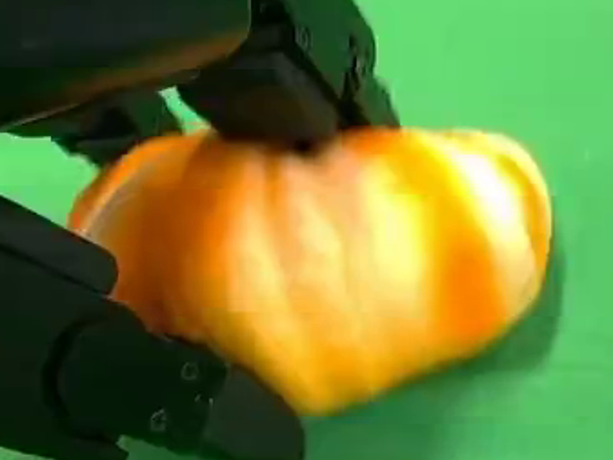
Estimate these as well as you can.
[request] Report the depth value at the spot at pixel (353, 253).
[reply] 128 mm or so.
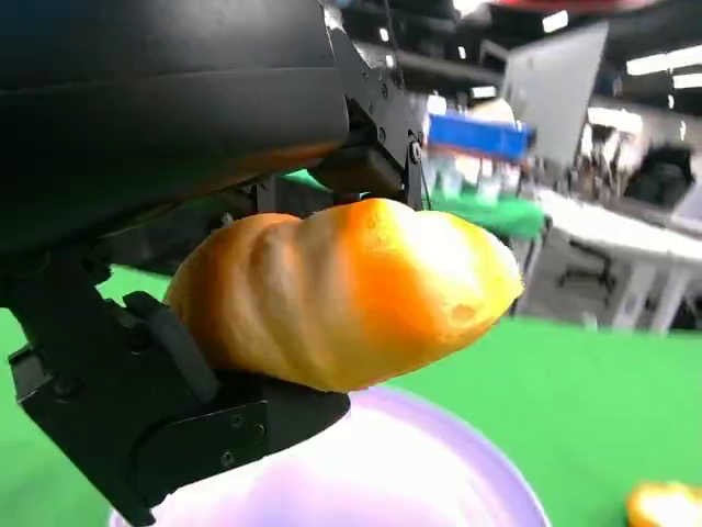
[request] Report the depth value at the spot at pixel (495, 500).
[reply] 227 mm or so.
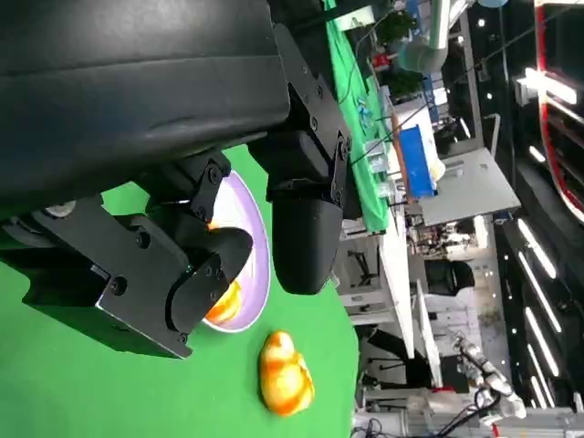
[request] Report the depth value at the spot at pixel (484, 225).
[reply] 4152 mm or so.
